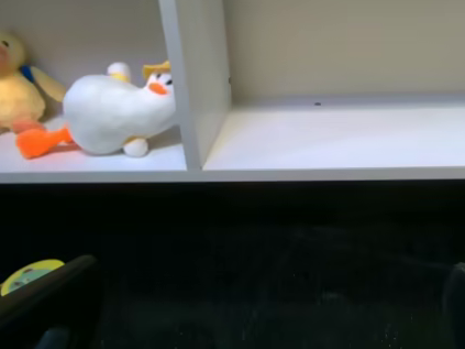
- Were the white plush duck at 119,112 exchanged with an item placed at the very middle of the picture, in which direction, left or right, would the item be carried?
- Left.
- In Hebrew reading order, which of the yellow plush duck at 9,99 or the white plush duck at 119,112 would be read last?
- The yellow plush duck.
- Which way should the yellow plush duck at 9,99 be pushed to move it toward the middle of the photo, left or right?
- Right.
